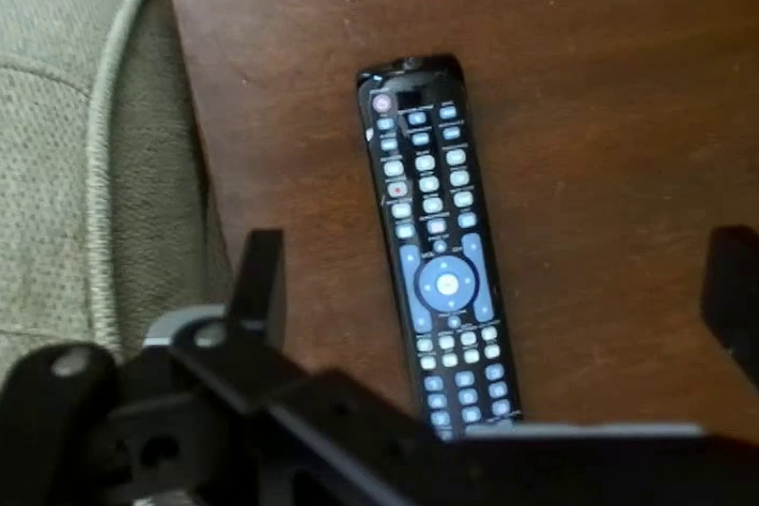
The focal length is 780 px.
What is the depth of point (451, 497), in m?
0.075
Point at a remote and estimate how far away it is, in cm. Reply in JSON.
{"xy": [411, 91], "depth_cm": 37.0}
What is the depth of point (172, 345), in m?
0.113
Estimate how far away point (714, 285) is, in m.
0.156
